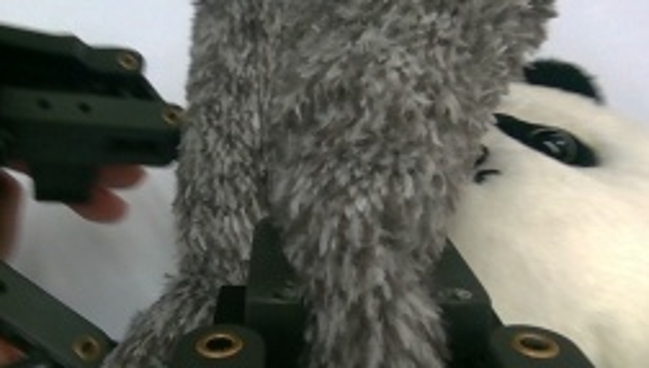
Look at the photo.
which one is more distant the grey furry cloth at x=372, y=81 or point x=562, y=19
It's point x=562, y=19.
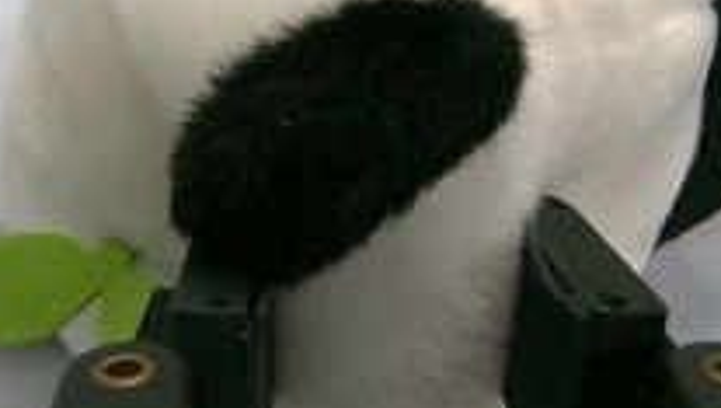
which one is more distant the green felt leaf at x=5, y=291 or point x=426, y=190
It's the green felt leaf at x=5, y=291.
